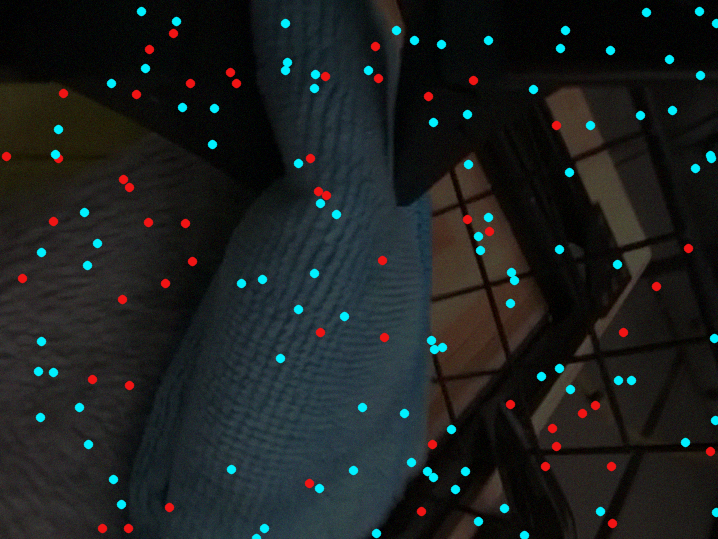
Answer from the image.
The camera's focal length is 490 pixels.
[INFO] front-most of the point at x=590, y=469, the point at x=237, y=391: the point at x=237, y=391
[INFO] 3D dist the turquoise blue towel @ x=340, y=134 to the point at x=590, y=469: 65 inches
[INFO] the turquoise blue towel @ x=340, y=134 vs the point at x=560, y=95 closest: the turquoise blue towel @ x=340, y=134
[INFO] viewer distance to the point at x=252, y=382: 3 inches
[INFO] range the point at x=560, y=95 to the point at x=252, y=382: 14 inches
